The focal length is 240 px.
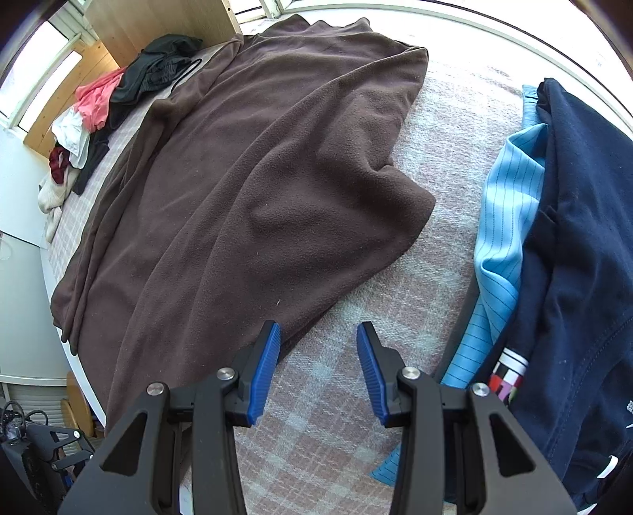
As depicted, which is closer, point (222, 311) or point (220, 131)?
point (222, 311)

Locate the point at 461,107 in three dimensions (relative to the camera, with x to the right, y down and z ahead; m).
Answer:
(0.127, -0.137, 0.152)

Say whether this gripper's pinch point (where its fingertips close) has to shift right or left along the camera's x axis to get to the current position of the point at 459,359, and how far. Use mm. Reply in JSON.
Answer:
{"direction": "right", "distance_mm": 65}

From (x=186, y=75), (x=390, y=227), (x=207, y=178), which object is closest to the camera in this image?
(x=390, y=227)

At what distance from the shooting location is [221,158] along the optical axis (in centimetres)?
18.4

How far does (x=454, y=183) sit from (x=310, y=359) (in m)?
0.15

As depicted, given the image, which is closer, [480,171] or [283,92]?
[480,171]

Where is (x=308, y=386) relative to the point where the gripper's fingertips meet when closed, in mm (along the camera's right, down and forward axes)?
(-6, 36, 3)

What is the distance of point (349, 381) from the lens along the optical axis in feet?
0.42

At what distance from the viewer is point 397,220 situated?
0.12 meters

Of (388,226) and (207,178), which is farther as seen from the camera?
(207,178)

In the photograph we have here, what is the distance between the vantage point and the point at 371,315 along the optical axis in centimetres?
13.4

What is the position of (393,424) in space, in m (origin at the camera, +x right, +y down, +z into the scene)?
(0.024, 0.051, 0.063)

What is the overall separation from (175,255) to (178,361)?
0.250ft

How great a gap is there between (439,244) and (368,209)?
0.161 feet

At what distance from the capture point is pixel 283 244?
0.14 meters

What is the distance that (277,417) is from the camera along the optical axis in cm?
13.2

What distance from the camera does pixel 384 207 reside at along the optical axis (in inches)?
4.83

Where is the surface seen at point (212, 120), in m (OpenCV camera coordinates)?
(-0.109, -0.150, 0.206)

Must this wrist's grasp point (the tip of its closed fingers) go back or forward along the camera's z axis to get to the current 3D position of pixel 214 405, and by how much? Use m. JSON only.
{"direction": "back", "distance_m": 0.070}

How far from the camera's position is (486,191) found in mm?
99

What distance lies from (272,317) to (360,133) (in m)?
0.12

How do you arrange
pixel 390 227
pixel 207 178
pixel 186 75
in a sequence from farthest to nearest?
1. pixel 186 75
2. pixel 207 178
3. pixel 390 227

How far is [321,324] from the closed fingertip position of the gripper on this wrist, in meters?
0.01

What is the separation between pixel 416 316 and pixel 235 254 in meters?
0.11

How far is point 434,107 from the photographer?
0.517ft

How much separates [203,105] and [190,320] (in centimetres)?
24.8
